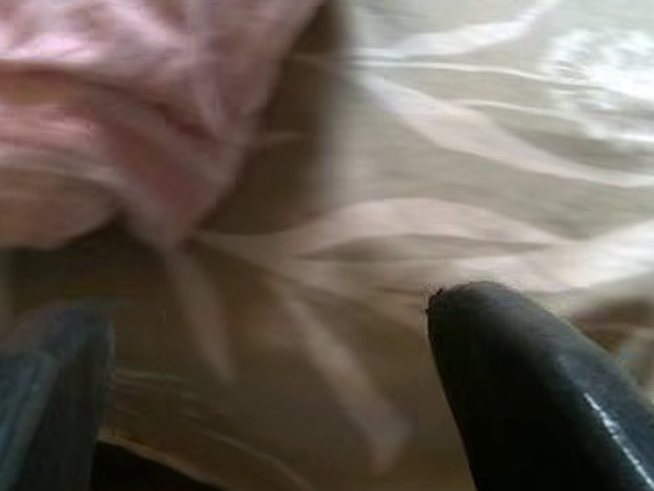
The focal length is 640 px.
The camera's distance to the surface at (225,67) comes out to 0.160 metres.
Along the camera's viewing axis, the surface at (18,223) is 0.146 metres out.
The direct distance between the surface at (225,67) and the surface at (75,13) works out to 0.038 metres.
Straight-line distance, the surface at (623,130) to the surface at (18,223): 0.184 metres.
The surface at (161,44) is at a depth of 0.147 metres.
